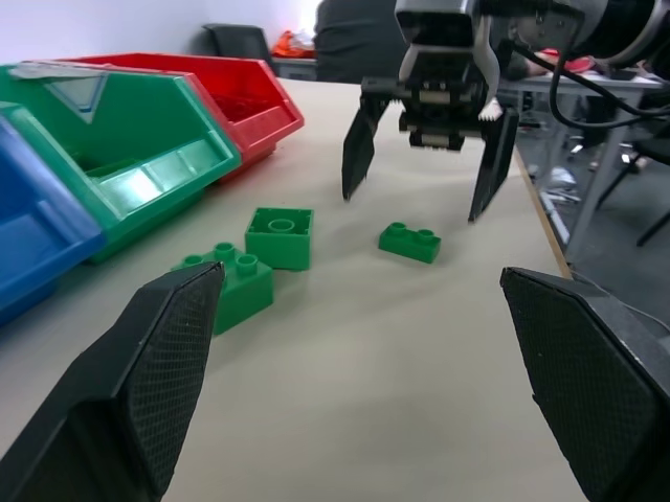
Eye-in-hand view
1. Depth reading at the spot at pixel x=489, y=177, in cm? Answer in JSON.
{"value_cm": 23.6}
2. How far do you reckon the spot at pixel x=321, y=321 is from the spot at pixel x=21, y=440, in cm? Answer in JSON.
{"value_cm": 13.5}
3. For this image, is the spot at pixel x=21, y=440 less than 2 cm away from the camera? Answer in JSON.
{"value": false}
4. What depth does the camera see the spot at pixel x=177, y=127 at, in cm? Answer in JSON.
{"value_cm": 28.0}
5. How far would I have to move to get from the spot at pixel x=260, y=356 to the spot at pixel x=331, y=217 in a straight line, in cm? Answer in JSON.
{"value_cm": 12.9}
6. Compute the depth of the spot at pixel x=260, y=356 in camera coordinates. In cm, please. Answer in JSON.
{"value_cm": 16.4}
